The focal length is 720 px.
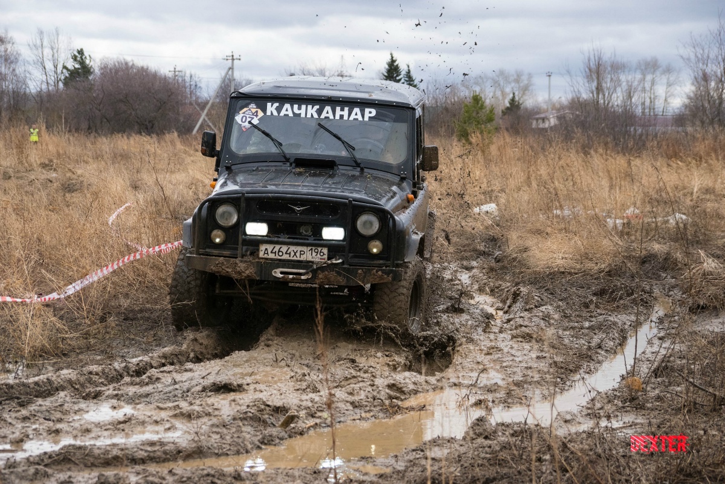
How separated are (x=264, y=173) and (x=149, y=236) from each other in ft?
8.64

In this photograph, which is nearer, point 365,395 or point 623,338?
point 365,395

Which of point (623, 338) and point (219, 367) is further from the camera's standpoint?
point (623, 338)

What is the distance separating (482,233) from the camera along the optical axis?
10.3 m

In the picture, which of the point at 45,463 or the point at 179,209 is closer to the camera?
the point at 45,463

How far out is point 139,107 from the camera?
32906mm

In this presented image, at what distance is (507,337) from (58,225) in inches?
194

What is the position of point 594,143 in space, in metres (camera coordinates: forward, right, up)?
(16.34, 5.26, 2.23)

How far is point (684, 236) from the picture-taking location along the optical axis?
8.45 meters

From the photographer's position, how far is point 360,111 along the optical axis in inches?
231

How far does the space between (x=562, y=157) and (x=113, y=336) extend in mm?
10223

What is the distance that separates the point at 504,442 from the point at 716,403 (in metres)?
1.31

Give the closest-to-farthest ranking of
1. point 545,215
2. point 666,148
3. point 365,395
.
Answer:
point 365,395 → point 545,215 → point 666,148

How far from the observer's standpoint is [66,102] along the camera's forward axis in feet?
110

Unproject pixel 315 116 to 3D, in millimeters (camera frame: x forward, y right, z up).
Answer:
(5809, -383, 1012)

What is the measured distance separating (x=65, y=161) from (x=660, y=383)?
14.4m

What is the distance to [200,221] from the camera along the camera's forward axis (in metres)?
4.83

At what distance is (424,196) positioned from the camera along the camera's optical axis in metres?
6.67

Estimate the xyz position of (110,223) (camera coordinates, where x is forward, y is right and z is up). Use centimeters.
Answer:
(768, -269, 20)

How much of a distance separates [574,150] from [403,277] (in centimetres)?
1086

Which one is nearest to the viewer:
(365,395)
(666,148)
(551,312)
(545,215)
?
(365,395)

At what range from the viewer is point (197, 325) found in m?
5.34

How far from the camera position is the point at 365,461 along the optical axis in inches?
133
